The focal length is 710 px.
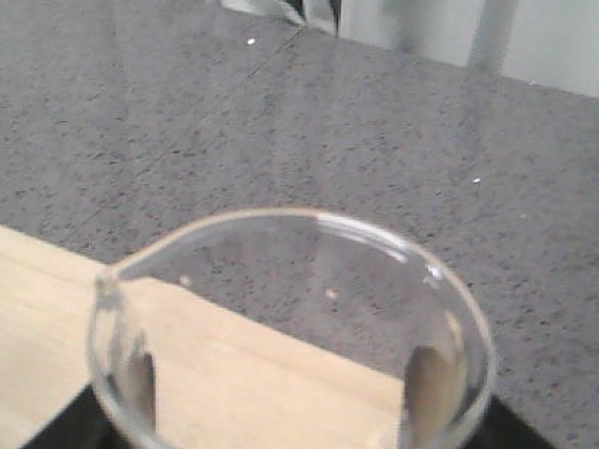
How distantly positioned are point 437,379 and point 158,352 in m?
0.046

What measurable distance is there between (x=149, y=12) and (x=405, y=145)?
0.869ft

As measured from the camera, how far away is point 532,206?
411 mm

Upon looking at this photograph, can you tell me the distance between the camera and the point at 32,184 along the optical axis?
15.52 inches

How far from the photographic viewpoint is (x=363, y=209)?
1.311 feet

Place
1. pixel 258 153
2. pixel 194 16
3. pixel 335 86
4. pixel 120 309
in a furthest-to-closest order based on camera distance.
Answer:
pixel 194 16
pixel 335 86
pixel 258 153
pixel 120 309

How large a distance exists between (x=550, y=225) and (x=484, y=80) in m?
0.169

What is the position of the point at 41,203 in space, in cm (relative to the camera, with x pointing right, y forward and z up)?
(-13.8, 38.2, 1.1)

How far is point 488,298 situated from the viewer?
0.350 m

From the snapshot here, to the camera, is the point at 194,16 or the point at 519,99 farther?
the point at 194,16

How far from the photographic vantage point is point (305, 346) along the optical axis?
113mm

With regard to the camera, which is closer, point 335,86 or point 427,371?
point 427,371

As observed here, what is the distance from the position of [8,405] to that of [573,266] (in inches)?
10.84

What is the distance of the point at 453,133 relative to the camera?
0.470 meters

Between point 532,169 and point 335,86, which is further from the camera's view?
point 335,86

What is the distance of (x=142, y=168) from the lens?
1.359ft

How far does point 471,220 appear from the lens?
39.8 cm

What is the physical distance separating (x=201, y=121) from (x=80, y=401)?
37.6 cm

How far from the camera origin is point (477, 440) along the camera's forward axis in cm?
8.8

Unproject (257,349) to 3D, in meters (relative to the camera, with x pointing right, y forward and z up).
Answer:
(-0.008, 0.139, -0.024)

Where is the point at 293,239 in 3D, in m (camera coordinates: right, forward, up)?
(-0.001, 0.110, -0.002)

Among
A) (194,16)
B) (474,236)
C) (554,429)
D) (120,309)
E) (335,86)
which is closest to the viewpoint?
(120,309)
